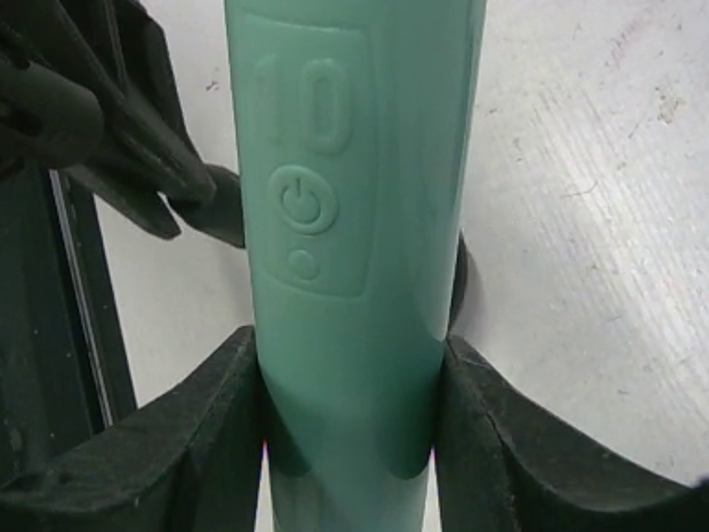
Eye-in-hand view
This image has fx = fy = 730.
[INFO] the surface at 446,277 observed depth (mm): 112
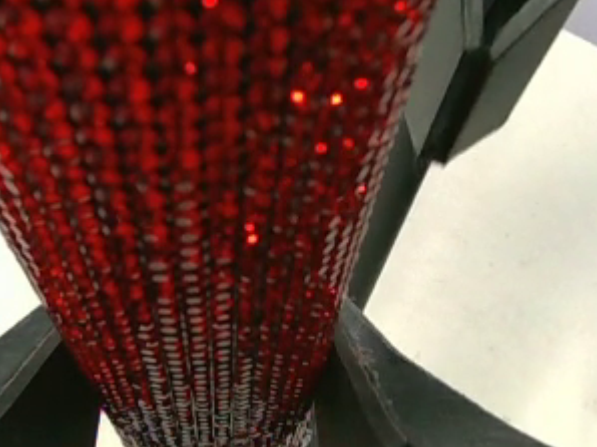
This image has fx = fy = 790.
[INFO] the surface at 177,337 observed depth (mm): 87
